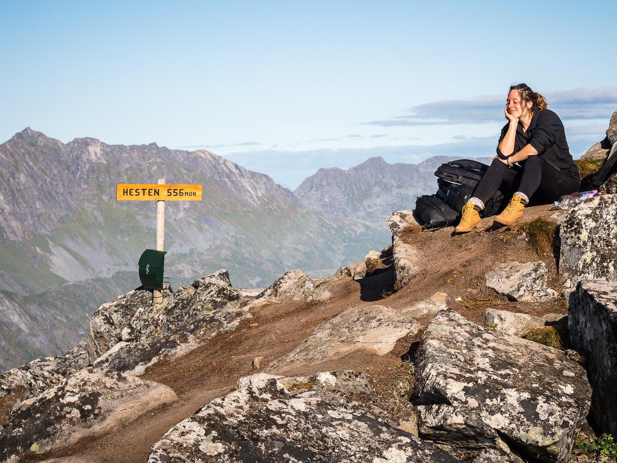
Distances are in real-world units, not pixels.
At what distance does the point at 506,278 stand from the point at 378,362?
3.80 metres

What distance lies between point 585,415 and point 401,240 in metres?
8.32

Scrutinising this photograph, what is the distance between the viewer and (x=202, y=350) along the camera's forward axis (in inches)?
635

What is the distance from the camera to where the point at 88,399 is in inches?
407

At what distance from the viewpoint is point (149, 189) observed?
76.2ft

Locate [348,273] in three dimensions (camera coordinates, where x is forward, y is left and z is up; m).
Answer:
(20.06, -1.34, -1.41)

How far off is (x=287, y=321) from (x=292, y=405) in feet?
26.8

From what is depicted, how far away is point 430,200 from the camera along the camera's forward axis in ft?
54.0

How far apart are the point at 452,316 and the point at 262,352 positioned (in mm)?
5273

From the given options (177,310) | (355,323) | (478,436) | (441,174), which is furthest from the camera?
(177,310)

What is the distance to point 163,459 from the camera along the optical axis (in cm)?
637

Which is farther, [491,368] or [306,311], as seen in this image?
[306,311]

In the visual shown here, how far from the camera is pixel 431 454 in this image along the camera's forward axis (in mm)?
7262

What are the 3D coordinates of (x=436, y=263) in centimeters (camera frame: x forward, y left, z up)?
(1399, -302, -75)

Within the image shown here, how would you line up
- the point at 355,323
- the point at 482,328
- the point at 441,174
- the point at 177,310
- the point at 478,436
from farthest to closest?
the point at 177,310 → the point at 441,174 → the point at 355,323 → the point at 482,328 → the point at 478,436

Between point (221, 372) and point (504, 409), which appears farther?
point (221, 372)

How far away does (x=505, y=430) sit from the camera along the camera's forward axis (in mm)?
7529

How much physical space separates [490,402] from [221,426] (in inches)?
136

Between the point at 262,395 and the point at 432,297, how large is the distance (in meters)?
5.45

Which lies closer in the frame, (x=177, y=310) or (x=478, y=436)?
(x=478, y=436)

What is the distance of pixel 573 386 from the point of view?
8030 millimetres

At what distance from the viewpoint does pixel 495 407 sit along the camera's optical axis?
7.65 metres

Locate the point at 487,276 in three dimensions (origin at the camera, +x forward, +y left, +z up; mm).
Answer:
(12338, -3726, -944)
